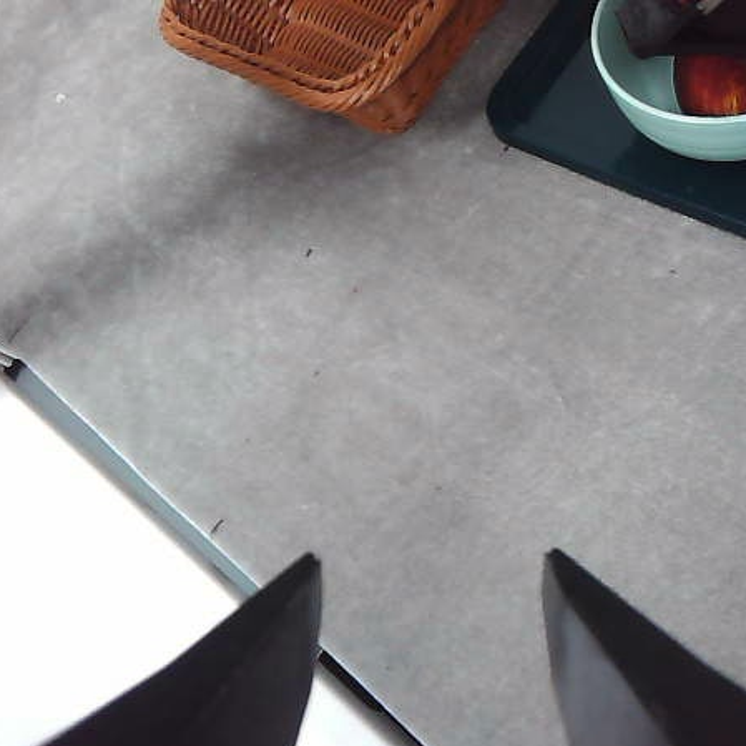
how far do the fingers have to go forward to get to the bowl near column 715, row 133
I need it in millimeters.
About 213 millimeters along the axis.
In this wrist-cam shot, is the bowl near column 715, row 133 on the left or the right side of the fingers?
right
